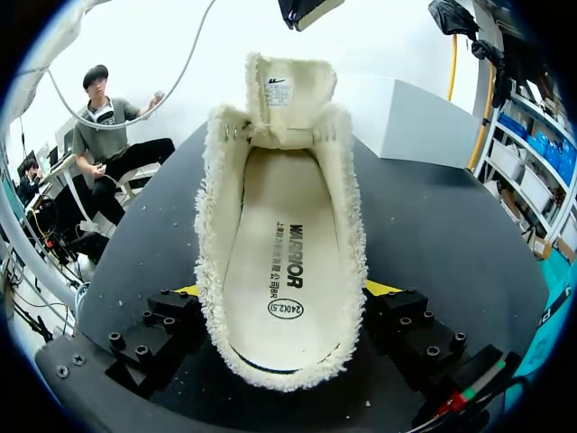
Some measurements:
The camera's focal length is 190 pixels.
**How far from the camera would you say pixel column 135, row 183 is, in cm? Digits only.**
139.8

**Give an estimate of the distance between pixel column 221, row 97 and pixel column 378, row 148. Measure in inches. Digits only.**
53.3

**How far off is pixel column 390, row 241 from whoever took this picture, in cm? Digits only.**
15.3

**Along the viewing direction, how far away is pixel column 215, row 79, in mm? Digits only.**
1067

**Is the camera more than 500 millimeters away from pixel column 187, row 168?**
no

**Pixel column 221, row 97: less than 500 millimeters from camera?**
no

